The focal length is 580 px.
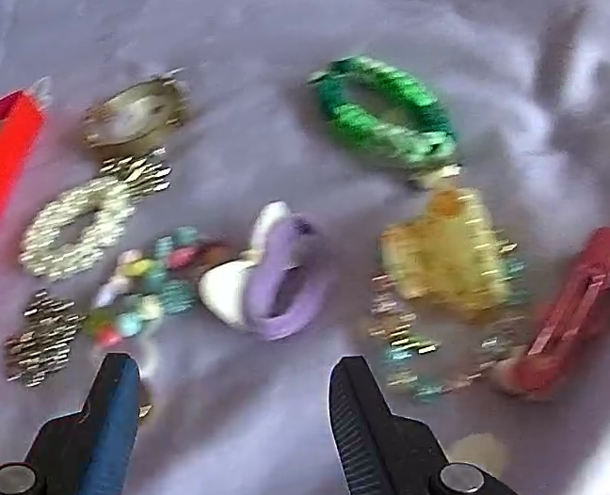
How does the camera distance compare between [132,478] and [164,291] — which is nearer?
[132,478]

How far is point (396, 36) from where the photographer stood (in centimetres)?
26.7

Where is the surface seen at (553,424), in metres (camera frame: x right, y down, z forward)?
(0.069, 0.049, 0.144)

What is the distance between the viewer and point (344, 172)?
0.780 feet

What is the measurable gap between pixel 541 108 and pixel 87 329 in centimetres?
21.2

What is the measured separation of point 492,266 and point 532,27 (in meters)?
0.14

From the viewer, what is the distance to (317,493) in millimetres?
157

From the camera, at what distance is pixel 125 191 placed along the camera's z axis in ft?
0.89

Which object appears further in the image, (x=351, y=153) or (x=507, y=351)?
(x=351, y=153)

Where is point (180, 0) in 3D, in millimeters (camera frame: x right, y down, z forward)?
(-81, -167, 360)

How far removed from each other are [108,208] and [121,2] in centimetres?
20.9

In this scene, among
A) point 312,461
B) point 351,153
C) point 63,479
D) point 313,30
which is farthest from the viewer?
point 313,30

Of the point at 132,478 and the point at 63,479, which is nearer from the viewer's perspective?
the point at 63,479

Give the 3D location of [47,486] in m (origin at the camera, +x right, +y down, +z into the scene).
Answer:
(-0.037, 0.036, 0.075)

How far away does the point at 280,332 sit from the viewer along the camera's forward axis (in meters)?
0.20

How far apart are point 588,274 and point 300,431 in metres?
0.10

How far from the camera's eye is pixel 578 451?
128 millimetres

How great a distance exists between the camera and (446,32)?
257 millimetres

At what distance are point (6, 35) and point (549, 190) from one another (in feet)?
1.56

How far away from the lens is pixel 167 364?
0.681 ft

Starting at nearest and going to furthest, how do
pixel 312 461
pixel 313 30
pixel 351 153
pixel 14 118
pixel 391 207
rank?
pixel 312 461 → pixel 391 207 → pixel 351 153 → pixel 313 30 → pixel 14 118

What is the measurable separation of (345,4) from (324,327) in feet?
0.63

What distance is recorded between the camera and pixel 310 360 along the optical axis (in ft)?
0.62
